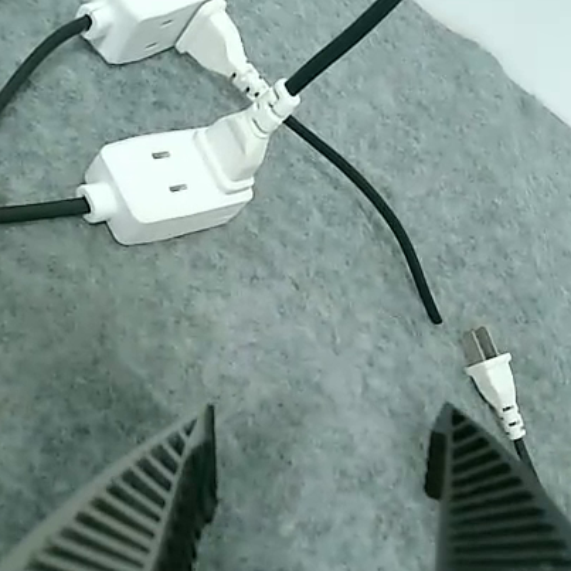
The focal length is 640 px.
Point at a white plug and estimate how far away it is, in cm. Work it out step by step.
Pixel: (166, 184)
Edges: (181, 131), (215, 224)
Size in pixels = √((215 - 181)² + (224 - 131)²) = 99 px
True size ≈ 2.7 cm
Depth = focal length · true size / size in pixels = 640 · 2.7 / 99 = 17.5 cm
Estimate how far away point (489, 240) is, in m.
0.266
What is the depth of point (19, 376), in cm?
14.2
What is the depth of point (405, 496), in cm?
20.2
